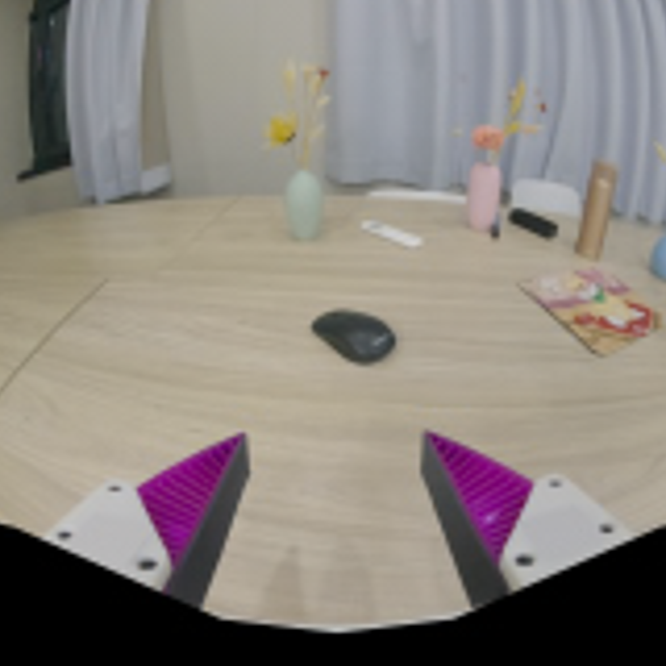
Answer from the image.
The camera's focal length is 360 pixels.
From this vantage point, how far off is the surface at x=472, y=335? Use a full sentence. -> The depth of the surface at x=472, y=335 is 44.1 centimetres.
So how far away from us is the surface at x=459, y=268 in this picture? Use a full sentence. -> The surface at x=459, y=268 appears at a camera distance of 58.8 centimetres.
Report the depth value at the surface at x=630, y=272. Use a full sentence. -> Along the camera's viewing axis, the surface at x=630, y=272 is 58.4 centimetres out.
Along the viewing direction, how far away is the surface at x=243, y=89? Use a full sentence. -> The camera sees the surface at x=243, y=89 at a depth of 109.0 centimetres.
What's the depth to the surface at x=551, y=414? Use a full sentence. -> The surface at x=551, y=414 has a depth from the camera of 32.8 centimetres.
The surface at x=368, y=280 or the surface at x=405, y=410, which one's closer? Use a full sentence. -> Checking the surface at x=405, y=410 against the surface at x=368, y=280, the one with less depth is the surface at x=405, y=410.
